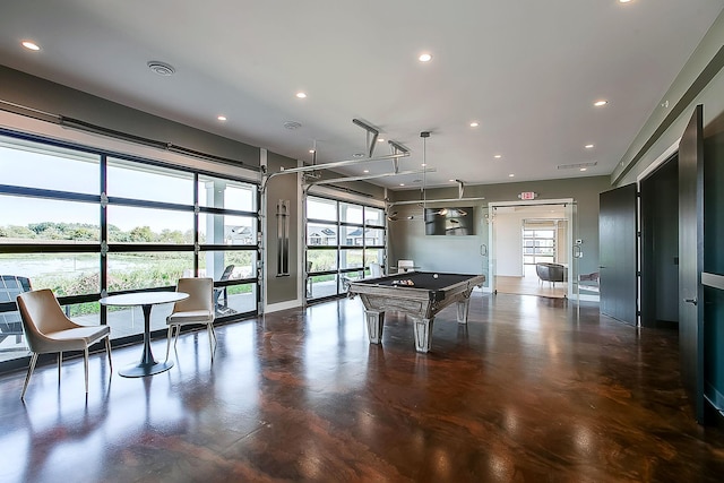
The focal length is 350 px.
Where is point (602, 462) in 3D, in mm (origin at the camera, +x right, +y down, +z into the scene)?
(1543, 1416, 2225)

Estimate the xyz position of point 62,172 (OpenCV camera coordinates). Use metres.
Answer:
(-3.64, -0.84, 4.21)

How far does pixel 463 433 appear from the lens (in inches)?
100

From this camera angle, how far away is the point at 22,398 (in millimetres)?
3094

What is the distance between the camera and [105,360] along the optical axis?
4156 millimetres

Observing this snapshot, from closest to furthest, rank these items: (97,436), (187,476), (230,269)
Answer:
1. (187,476)
2. (97,436)
3. (230,269)

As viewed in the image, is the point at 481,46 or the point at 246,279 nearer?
the point at 481,46

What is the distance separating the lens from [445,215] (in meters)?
11.0

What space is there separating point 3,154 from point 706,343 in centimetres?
725

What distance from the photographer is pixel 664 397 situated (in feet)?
10.4

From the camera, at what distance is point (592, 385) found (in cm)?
345

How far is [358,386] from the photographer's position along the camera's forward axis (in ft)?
11.2

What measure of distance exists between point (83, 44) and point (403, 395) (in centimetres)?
438

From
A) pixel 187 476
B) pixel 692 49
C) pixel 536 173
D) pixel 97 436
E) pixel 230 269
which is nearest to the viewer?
pixel 187 476

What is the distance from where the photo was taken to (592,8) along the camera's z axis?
2645 millimetres

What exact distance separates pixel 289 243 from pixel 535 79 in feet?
17.2

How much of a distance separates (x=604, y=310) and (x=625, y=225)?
1881 mm

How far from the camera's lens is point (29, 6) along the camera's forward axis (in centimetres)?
269

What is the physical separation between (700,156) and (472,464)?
112 inches

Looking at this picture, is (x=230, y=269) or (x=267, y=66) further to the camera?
(x=230, y=269)

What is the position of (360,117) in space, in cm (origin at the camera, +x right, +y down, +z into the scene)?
(-2, -177, 493)

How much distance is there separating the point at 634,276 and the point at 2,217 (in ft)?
29.3

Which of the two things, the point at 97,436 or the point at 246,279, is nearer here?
the point at 97,436
